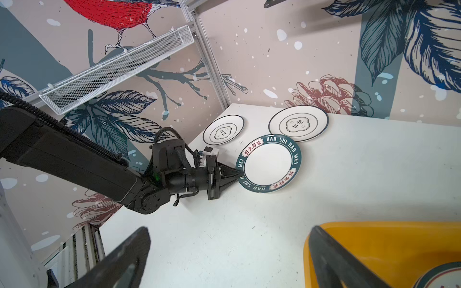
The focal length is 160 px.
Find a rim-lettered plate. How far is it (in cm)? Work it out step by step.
Location: (269, 158)
Edge pixels: (239, 170), (301, 155)
Apparent span = sqrt((301 - 239)**2 + (170 - 155)**2) = 64 px
True span ~ 17.2 cm
Depth = focal length * true span / apparent span = 160 * 17.2 / 64 = 43.0 cm
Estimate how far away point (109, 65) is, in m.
0.483
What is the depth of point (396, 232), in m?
0.221
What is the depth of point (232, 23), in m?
0.581
